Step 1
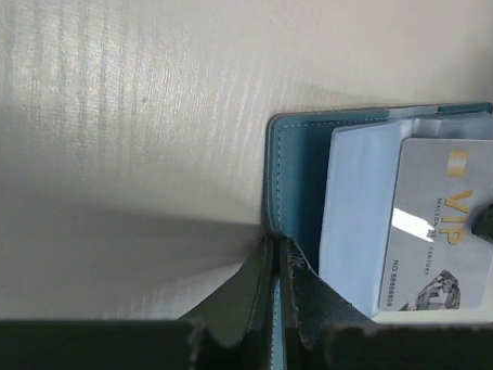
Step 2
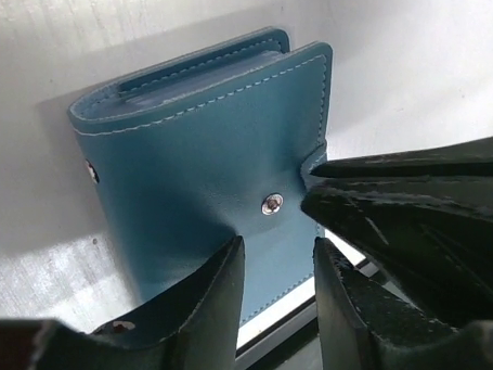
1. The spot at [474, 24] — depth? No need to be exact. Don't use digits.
Twenty-one centimetres
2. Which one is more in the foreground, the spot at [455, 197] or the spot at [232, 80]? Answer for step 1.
The spot at [232, 80]
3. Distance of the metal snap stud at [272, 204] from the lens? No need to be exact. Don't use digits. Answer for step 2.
Fifteen centimetres
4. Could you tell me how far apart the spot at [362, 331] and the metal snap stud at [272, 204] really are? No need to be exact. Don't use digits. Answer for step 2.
Nine centimetres
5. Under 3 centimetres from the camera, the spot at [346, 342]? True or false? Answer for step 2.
False
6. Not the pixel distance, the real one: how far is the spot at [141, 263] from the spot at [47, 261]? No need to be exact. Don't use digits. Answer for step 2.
Three centimetres
